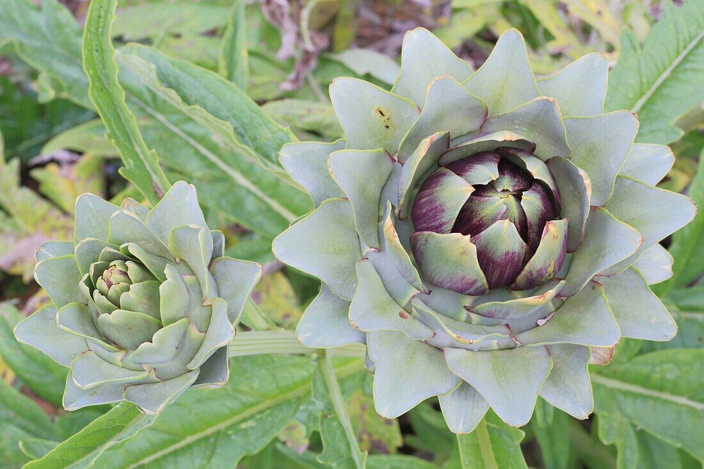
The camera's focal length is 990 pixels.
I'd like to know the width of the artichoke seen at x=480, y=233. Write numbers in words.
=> One hundred thirteen millimetres.
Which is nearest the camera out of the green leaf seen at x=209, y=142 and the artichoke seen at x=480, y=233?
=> The artichoke.
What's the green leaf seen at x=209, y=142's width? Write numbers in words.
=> Forty-one millimetres.
